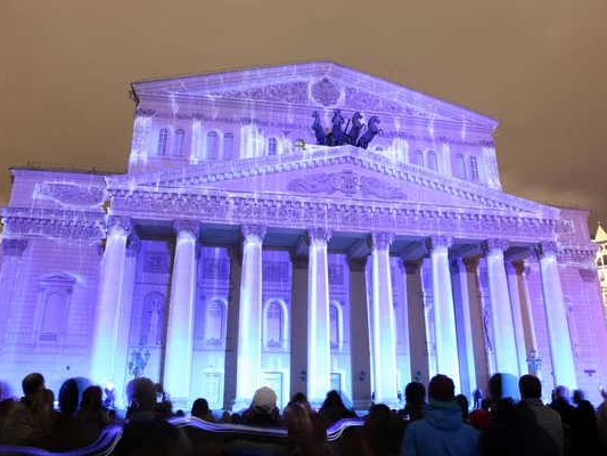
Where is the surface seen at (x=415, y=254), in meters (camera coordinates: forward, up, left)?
(30.59, -1.61, -6.72)

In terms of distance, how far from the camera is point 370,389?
96.3 ft

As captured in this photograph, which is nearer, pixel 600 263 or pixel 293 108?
pixel 293 108

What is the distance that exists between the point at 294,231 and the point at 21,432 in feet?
69.9

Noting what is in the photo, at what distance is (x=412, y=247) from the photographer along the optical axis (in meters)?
29.7

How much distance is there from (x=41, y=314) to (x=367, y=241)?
59.1 ft

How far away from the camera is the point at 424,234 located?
1050 inches

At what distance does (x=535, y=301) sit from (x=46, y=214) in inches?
1207

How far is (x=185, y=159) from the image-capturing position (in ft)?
104

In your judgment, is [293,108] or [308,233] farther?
[293,108]

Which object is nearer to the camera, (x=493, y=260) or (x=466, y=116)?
(x=493, y=260)

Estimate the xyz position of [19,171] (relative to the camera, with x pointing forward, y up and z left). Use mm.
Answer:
(29679, 3305, 16610)

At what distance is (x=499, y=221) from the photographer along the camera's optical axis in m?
27.8

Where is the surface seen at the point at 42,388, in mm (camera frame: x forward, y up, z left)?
(5920, -1868, 3046)

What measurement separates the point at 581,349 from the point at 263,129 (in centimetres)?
2503

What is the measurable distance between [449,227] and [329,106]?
1244cm

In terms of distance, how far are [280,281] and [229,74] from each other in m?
14.0

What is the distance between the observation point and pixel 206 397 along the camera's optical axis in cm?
2751

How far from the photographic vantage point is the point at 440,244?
26.7m

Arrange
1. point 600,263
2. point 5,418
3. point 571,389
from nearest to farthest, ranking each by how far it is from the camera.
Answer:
1. point 5,418
2. point 571,389
3. point 600,263

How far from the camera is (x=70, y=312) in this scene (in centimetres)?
2772

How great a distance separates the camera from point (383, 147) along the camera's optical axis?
113 ft

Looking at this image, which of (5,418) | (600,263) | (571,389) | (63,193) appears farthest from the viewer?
(600,263)
